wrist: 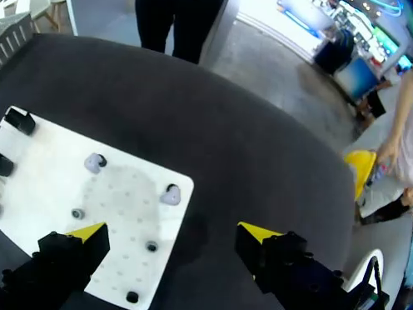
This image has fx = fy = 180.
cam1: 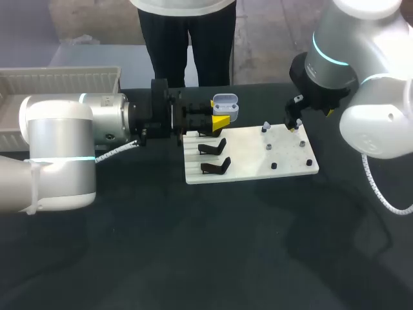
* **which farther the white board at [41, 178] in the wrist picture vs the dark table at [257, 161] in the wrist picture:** the dark table
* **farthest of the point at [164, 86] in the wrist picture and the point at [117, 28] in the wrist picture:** the point at [117, 28] in the wrist picture
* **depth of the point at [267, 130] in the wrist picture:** 24 cm
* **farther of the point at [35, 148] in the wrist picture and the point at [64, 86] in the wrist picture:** the point at [64, 86] in the wrist picture
